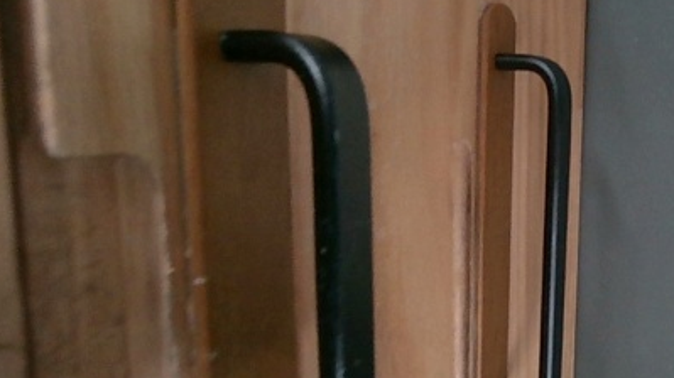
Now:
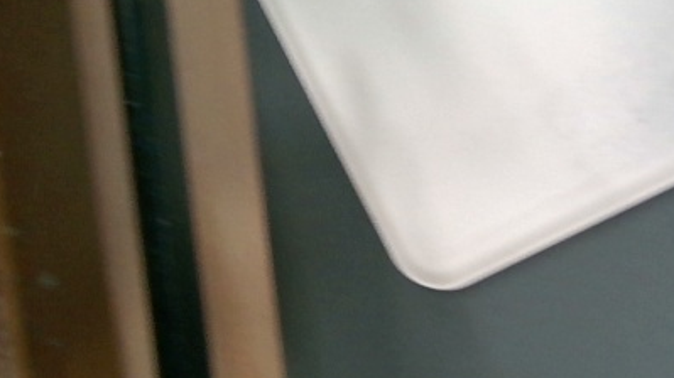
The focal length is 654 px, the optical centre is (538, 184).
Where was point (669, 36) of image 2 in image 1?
out of view
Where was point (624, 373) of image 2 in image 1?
out of view
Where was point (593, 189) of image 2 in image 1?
out of view
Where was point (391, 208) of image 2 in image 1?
out of view
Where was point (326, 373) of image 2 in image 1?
out of view
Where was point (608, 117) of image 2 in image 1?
out of view
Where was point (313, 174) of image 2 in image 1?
out of view
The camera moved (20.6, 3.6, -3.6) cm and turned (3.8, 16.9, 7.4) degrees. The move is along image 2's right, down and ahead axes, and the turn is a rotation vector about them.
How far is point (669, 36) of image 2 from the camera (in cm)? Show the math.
In image 1: out of view, so can't triangulate
Depth: about 40.3 cm
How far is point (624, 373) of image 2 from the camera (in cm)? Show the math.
In image 1: out of view, so can't triangulate
Depth: about 42.6 cm
